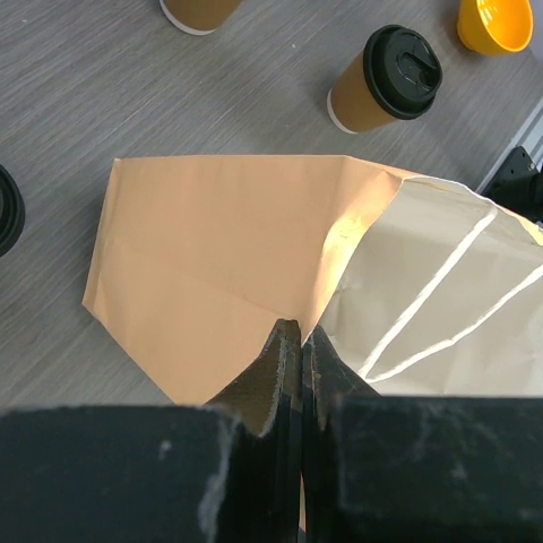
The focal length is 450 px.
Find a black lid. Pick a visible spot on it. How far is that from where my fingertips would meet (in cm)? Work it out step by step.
Where the fingertips would meet: pixel (299, 328), depth ≈ 14.9 cm
Black lid: pixel (403, 70), depth ≈ 41.7 cm
Ahead = object depth − fingertip depth = 41.7 − 14.9 = 26.8 cm
Right of the fingertips ≈ 9.1 cm
Down from the fingertips ≈ -21.0 cm
Distance = √(ahead² + right² + down²) = √(26.8² + 9.1² + (-21.0)²) = 35.2 cm
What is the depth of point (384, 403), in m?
0.035
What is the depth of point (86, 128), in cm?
37.6
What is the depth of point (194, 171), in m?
0.226
